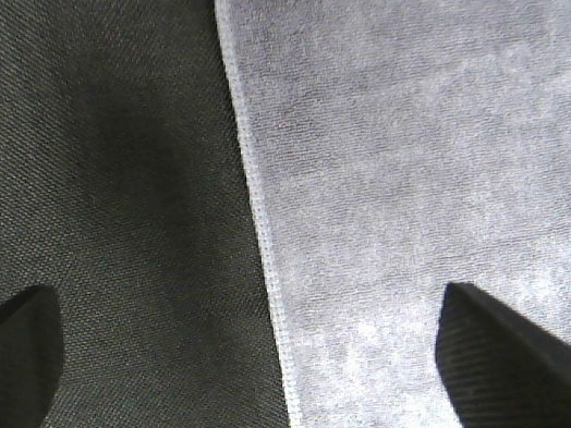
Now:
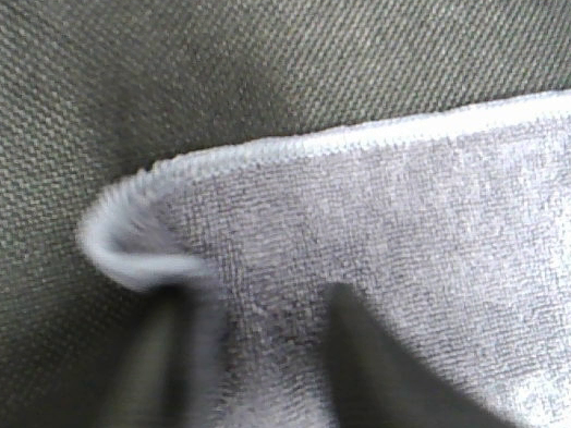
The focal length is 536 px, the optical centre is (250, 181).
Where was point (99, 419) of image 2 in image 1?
on the gripper
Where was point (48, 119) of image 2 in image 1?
out of view
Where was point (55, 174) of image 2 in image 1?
out of view
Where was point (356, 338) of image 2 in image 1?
on the gripper
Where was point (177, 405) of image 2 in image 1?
on the gripper
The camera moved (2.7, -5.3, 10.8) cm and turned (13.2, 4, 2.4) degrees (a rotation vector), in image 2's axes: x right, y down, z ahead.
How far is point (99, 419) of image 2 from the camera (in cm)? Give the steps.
Match in image 1: it moves with the camera, so can't triangulate
Estimated depth: about 6.9 cm
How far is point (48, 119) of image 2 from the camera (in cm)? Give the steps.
Match in image 1: out of view, so can't triangulate
Estimated depth: about 12.4 cm
